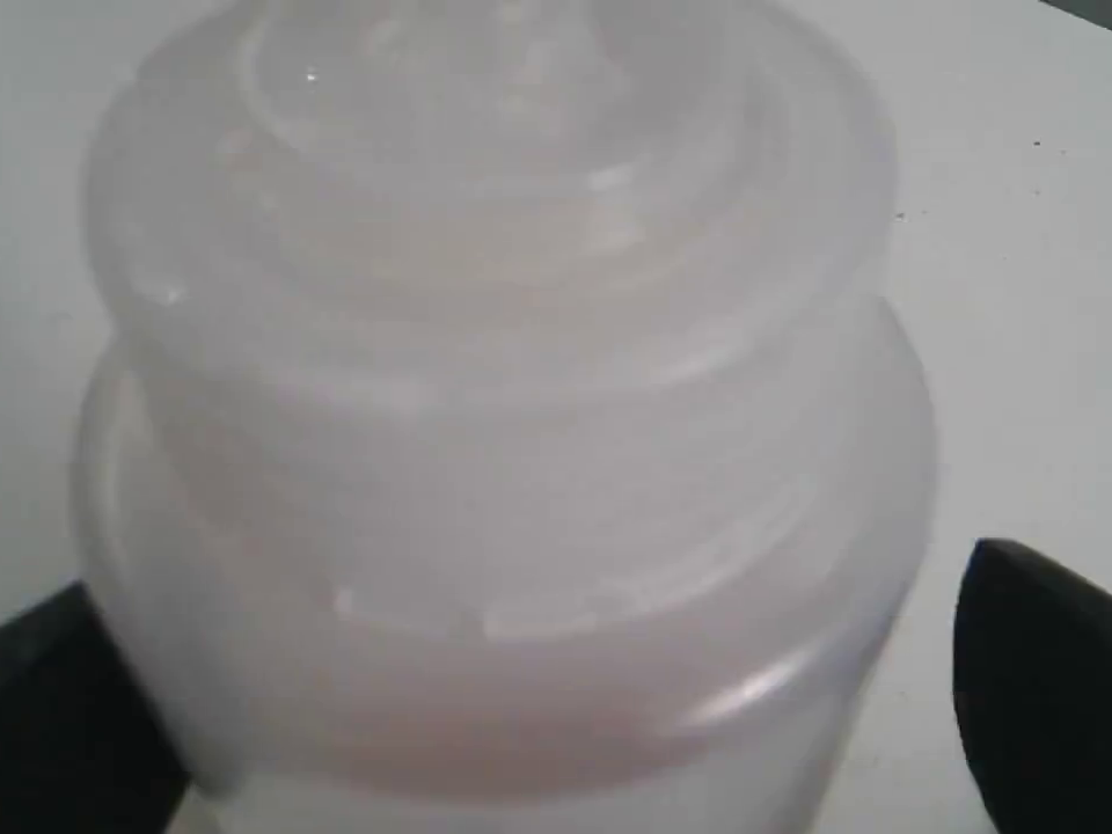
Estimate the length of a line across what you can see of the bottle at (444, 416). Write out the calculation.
Actual span ~ 22.7 cm
Opposite edges: (82, 416), (933, 416)
Span in the image = 933 - 82 = 851 px
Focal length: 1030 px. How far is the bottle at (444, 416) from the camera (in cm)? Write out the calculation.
Depth = focal length * actual span / span in the image = 1030 * 22.7 / 851 = 27.5 cm
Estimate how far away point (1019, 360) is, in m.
0.296
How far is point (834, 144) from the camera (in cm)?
36.5
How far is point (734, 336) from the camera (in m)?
0.290
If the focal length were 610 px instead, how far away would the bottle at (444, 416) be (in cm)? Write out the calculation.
Depth = focal length * actual span / span in the image = 610 * 22.7 / 851 = 16.3 cm
